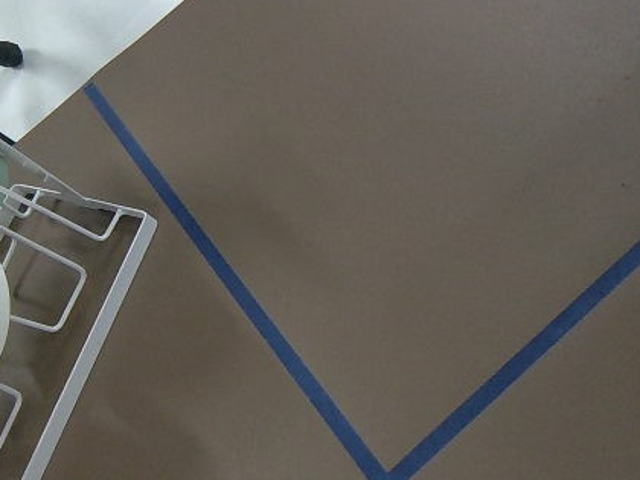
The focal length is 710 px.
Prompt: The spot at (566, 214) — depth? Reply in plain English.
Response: It's roughly 38.5 cm from the lens.

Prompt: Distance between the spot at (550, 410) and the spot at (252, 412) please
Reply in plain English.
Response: Around 16.6 cm, point to point.

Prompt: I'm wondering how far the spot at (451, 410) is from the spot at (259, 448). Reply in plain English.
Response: That's roughly 11.0 cm.

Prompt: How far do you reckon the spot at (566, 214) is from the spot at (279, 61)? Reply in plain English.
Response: Roughly 23.8 cm in a straight line.

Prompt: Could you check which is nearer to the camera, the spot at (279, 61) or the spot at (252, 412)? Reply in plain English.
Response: The spot at (252, 412) is nearer the lens.

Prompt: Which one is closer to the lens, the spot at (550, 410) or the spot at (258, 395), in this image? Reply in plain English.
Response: The spot at (550, 410), I think.

